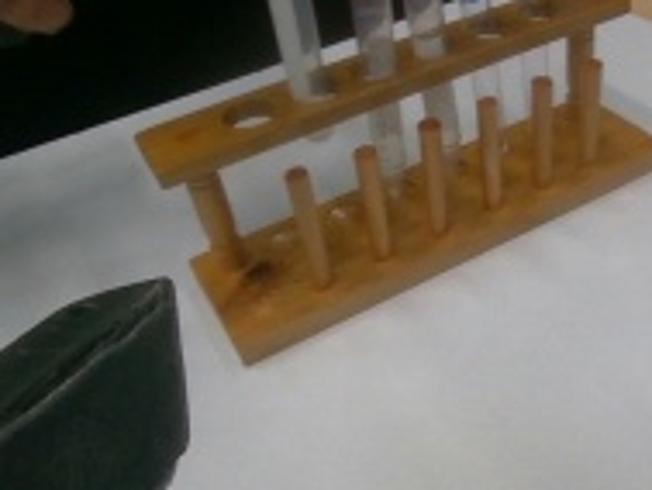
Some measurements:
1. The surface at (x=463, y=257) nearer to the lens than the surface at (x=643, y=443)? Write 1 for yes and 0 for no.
0
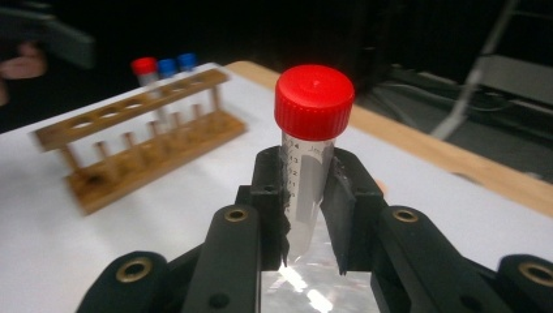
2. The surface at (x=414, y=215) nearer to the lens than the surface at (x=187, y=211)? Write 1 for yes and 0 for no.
1
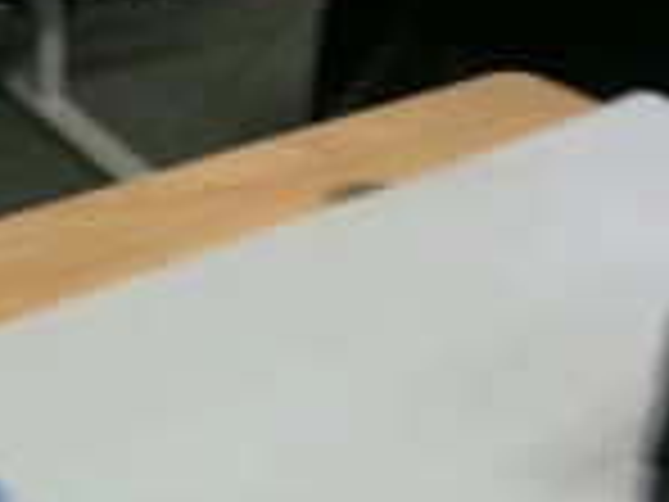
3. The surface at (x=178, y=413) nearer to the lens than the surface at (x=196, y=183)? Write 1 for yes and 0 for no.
1
